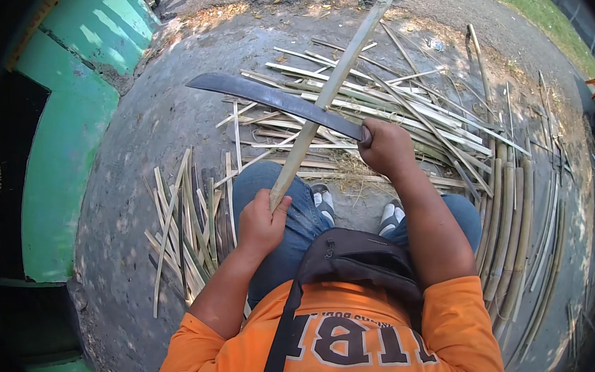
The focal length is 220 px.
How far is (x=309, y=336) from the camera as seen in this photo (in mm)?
226

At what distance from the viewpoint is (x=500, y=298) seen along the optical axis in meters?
0.50

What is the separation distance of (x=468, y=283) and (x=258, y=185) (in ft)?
1.36

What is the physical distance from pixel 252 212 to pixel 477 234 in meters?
0.44

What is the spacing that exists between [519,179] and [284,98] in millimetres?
1044

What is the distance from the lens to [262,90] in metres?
0.29

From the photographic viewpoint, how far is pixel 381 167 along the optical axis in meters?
0.35

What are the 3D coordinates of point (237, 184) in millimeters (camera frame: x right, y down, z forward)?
(-122, -5, 431)

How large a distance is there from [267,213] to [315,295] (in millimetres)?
157

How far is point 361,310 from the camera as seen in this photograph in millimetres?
275

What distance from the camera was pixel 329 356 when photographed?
0.620 feet

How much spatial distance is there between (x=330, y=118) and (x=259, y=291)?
36.1 centimetres

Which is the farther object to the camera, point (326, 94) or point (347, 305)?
point (326, 94)

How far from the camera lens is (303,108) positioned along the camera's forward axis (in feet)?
1.04

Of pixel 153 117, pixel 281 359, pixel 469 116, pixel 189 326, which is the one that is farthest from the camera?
pixel 153 117

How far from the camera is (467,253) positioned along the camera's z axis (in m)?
0.25

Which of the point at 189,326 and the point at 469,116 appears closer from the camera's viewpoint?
the point at 189,326

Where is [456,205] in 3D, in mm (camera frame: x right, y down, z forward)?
(307, 34, 335)

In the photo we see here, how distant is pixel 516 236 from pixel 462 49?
3.729 ft

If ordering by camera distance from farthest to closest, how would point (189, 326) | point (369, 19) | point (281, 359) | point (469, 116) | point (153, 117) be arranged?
point (153, 117)
point (469, 116)
point (369, 19)
point (189, 326)
point (281, 359)

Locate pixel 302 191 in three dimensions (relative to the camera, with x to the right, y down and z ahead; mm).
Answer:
(10, 12, 452)

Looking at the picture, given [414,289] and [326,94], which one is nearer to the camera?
[414,289]

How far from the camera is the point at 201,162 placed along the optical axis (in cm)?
88.3
